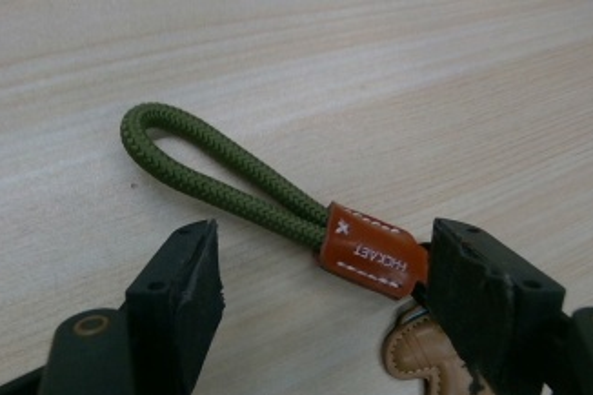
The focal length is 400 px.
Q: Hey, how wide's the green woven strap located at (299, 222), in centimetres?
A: Around 1.9 centimetres, I'd say.
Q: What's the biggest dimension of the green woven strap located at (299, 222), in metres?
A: 0.067 metres end to end.
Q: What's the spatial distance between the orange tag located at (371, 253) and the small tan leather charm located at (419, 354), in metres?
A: It's about 0.038 metres.
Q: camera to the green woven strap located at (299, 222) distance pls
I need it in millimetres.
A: 122 millimetres from the camera.
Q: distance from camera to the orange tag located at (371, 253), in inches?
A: That's 4.8 inches.
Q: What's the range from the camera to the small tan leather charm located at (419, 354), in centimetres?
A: I'd estimate 12.8 centimetres.
